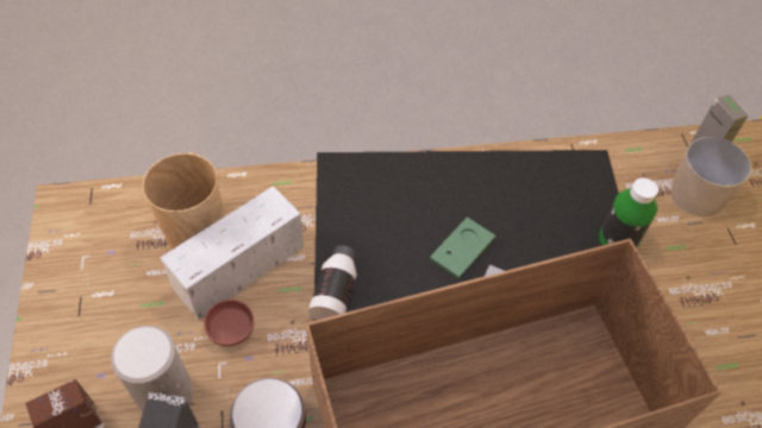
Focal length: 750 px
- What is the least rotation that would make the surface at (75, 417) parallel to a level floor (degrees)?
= 90
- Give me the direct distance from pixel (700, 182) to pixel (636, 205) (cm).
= 13
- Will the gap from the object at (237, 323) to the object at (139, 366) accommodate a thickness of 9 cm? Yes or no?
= no
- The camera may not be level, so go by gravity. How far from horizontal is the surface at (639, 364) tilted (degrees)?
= 90
